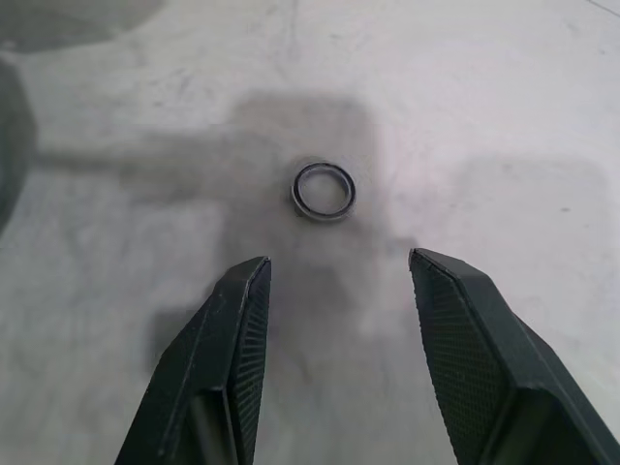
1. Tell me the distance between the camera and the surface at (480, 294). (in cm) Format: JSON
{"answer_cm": 7.1}
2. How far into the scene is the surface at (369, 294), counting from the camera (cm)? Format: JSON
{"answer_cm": 11.5}
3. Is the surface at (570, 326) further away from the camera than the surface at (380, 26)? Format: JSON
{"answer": false}
